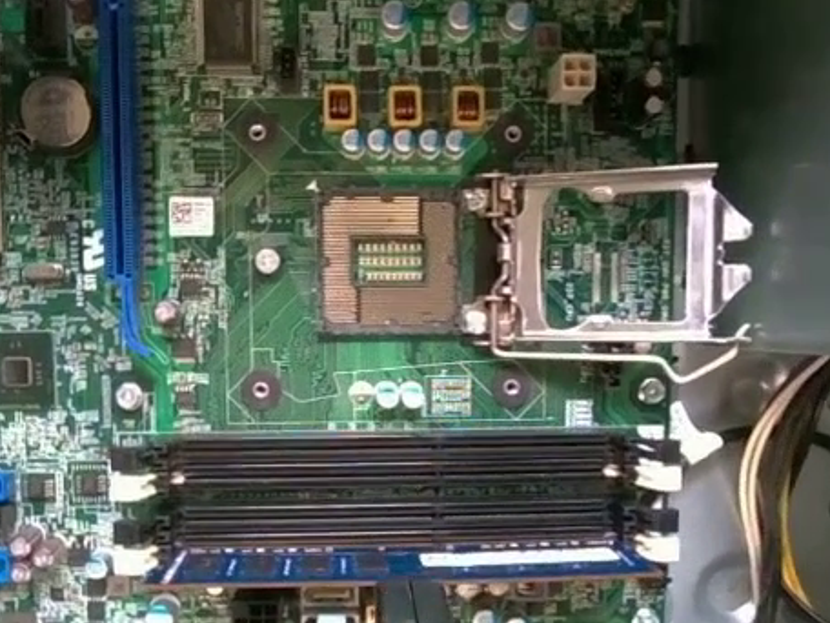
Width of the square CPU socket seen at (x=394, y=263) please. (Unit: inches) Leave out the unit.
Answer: 1.5
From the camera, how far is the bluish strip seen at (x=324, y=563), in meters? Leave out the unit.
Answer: 0.198
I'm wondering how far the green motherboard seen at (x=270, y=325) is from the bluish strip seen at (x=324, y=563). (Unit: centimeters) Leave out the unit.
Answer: 7.0
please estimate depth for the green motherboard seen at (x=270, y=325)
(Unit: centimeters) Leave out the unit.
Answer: 21.2
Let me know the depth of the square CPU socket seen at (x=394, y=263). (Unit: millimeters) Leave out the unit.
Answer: 211
